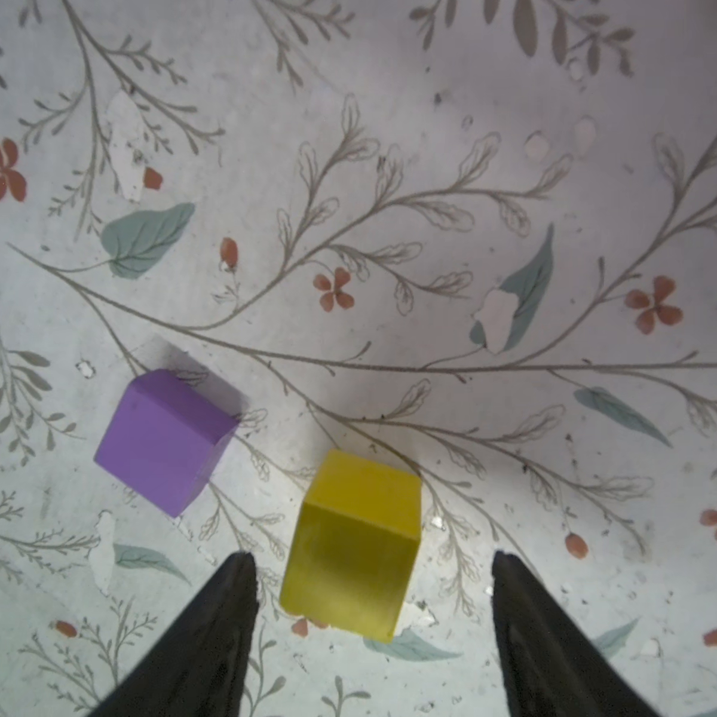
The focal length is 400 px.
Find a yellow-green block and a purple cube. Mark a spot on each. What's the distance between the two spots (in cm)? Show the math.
Yellow-green block: pixel (356, 541), depth ≈ 9.6 cm
Purple cube: pixel (169, 434), depth ≈ 11.3 cm
Difference in the image plane ≈ 5.8 cm
Depth difference = 11.3 - 9.6 = 1.7 cm
Straight-line distance = sqrt(difference in the image plane^2 + depth difference^2) = sqrt(5.8^2 + 1.7^2) = 6.0 cm
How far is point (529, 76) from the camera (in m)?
0.102
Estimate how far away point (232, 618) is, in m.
0.080
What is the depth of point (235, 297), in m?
0.121
